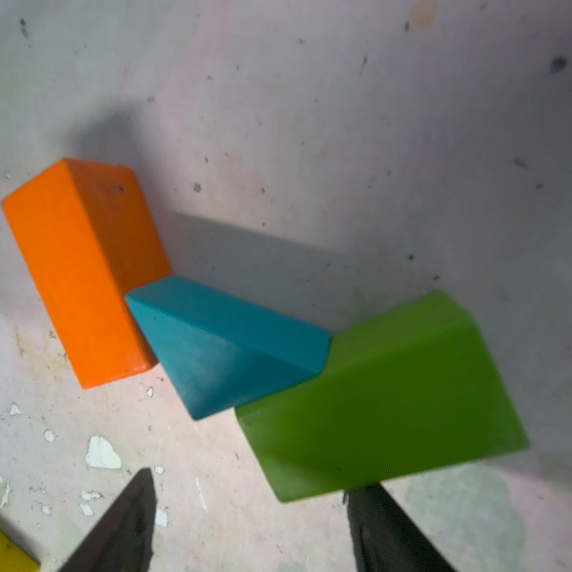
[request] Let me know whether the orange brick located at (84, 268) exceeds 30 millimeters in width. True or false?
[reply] True.
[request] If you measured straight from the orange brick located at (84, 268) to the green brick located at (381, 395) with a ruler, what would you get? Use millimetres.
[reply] ~88 millimeters.
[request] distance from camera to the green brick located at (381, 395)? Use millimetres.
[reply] ~75 millimeters.
